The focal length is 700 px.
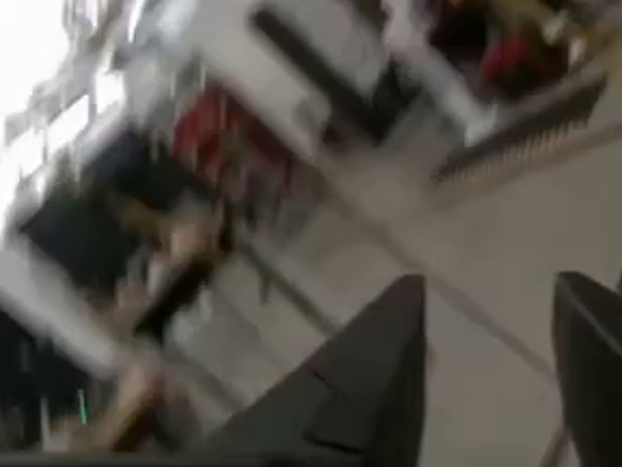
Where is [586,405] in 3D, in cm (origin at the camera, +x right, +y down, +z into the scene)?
(3.5, 2.2, 8.6)

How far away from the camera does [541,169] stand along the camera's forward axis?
341.6 cm

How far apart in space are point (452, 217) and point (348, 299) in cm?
79.6

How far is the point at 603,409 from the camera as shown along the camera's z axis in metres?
0.080

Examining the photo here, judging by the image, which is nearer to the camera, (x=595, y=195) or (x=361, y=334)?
(x=361, y=334)

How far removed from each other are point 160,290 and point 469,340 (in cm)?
121.9

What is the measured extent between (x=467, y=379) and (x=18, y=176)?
2893 millimetres

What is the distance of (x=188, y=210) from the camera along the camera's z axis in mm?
2864

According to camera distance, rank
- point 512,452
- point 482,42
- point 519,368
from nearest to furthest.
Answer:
1. point 512,452
2. point 519,368
3. point 482,42

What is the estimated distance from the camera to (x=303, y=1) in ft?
17.290

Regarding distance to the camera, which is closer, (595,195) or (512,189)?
(595,195)

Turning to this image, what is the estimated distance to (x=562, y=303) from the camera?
0.094 metres

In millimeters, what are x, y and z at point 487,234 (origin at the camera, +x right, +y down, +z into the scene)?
(870, 7, 3378)

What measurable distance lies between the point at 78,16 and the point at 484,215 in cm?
280.0

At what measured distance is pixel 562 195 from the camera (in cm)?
299.6

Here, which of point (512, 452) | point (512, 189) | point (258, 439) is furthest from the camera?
point (512, 189)

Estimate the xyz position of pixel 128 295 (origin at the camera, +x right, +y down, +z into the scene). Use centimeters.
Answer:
(-66.2, 22.3, 278.9)

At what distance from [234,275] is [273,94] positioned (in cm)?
267.3

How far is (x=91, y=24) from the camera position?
4.567m

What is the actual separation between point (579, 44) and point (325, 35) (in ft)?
6.714

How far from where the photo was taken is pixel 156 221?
2.816 m

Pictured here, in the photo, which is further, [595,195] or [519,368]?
[595,195]

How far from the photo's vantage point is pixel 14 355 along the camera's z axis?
11.660 feet
